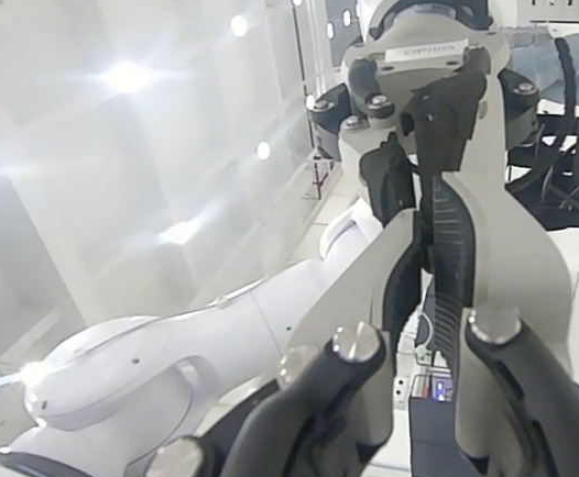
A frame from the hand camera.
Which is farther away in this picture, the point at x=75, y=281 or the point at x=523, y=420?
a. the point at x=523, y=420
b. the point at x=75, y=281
b
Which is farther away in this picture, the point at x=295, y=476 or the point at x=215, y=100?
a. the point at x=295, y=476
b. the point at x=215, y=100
b
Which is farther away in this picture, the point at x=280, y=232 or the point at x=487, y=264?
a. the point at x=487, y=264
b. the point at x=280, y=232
b
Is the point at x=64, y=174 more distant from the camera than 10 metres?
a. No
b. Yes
a
